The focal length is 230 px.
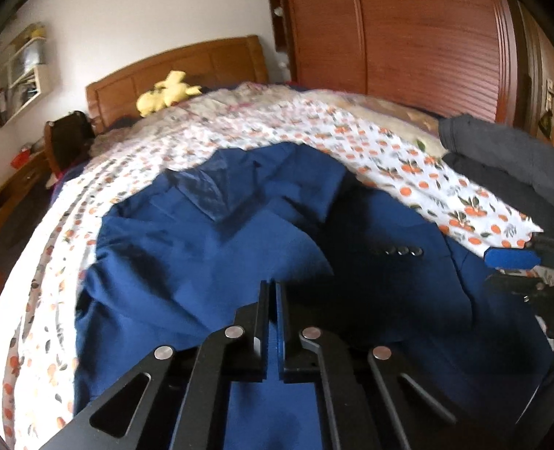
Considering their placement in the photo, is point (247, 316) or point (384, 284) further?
point (384, 284)

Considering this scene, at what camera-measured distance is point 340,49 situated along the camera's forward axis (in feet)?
2.993

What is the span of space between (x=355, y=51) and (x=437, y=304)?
3.922 ft

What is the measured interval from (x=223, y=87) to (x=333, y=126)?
1235 millimetres

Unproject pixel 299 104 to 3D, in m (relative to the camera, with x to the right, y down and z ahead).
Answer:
(0.095, -0.503, 0.838)

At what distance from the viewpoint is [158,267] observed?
24.7 cm

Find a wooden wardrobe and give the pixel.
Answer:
(402,45)

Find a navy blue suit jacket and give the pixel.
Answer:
(209, 256)

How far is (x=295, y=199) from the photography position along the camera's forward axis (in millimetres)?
295

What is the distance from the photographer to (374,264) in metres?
0.200

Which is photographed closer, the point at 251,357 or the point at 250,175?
the point at 251,357

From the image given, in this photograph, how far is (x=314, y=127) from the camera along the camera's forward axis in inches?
24.42

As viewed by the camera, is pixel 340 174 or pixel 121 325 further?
pixel 340 174

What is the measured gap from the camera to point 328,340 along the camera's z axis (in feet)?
0.230

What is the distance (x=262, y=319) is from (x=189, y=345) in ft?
0.421

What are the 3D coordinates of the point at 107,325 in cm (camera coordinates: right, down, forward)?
(-19.6, 11.5, 18.5)

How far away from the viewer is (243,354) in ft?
0.223

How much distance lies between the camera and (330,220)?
260mm

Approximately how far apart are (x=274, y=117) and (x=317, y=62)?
0.794 m

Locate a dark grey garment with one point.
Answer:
(501, 158)
